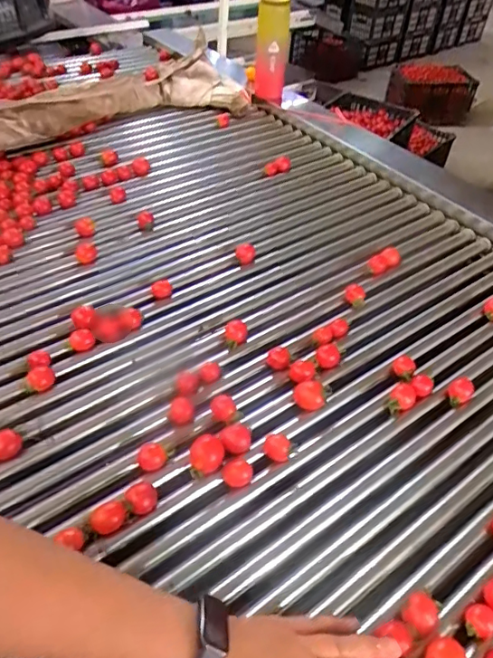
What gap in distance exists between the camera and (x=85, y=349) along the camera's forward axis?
60.9cm

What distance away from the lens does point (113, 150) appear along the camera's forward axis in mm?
903

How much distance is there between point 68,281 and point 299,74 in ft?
5.75

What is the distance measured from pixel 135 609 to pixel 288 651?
0.382 ft

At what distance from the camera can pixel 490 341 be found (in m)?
0.67

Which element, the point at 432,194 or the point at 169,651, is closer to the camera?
the point at 169,651

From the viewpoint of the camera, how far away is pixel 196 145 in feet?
3.15

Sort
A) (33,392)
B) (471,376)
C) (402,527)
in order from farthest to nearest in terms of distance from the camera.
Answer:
(471,376)
(33,392)
(402,527)

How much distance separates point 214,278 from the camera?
2.383 feet

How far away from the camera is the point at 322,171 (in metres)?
0.93

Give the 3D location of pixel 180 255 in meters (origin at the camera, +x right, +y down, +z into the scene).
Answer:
(-0.099, -0.110, 0.755)

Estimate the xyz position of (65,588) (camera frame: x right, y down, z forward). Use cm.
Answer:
(-11.6, 16.7, 32.6)

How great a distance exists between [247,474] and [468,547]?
0.716 ft

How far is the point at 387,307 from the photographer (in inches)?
27.34

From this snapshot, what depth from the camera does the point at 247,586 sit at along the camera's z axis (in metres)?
0.45

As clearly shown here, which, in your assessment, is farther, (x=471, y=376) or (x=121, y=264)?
(x=121, y=264)

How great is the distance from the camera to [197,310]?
26.75 inches

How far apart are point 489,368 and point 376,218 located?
330mm

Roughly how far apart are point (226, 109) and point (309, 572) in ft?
3.00

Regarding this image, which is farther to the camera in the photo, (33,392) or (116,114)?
(116,114)

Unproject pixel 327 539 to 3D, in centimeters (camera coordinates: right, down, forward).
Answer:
(7.5, 19.7, 47.9)

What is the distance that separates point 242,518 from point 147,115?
0.83 meters

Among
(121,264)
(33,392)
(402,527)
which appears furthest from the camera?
(121,264)
